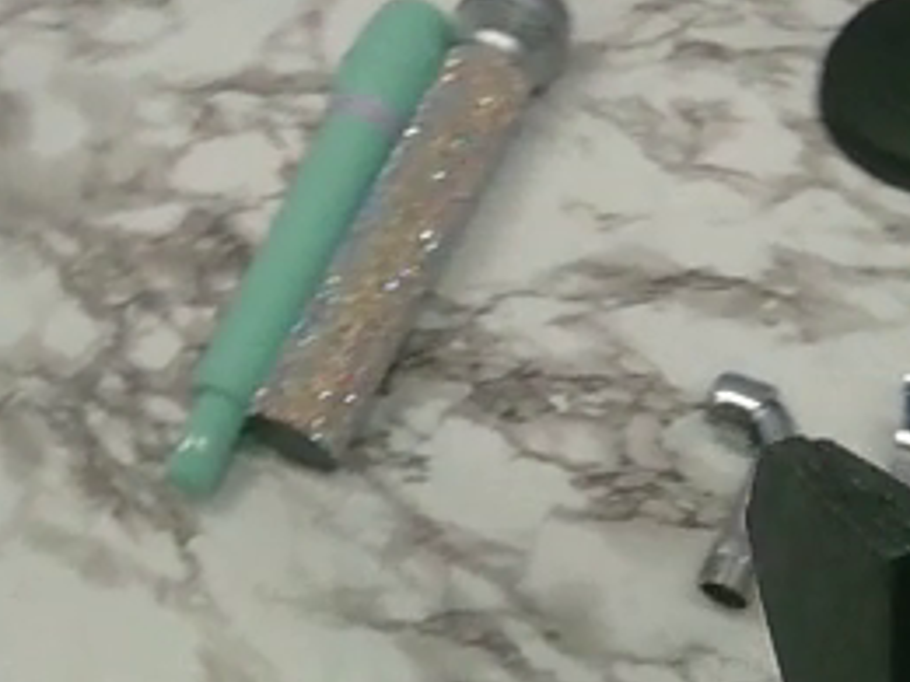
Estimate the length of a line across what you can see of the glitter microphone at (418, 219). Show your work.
True size ≈ 3.7 cm
Edges: (373, 196), (457, 239)
Size in pixels = sqrt((457 - 373)^2 + (239 - 196)^2) = 94 px
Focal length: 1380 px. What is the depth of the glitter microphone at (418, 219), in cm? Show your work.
Depth = focal length * true size / size in pixels = 1380 * 3.7 / 94 = 54.3 cm
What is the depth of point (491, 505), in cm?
49.1
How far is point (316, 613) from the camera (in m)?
0.481
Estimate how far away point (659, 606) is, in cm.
45.4
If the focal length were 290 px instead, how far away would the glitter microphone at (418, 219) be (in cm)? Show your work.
Depth = focal length * true size / size in pixels = 290 * 3.7 / 94 = 11.4 cm
